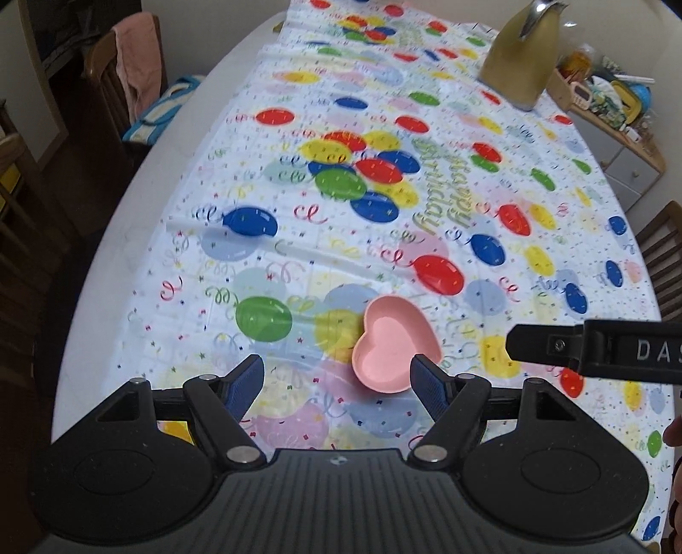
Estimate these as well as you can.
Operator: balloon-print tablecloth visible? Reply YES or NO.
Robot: YES.
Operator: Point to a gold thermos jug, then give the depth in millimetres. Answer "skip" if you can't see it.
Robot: 522,56, 406 mm
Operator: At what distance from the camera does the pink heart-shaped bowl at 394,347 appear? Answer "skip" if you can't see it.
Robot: 243 mm.
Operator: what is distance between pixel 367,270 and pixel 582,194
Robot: 426 mm.
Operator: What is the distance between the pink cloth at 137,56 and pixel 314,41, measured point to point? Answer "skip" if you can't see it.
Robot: 570 mm.
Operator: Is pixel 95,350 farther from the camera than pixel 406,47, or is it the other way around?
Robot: Pixel 406,47.
